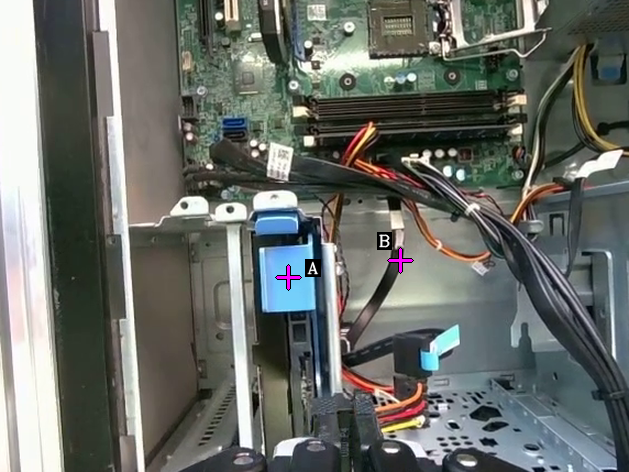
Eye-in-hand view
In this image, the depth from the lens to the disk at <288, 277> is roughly 17.3 cm.
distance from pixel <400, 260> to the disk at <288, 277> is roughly 11.6 cm
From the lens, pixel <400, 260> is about 27.0 cm away.
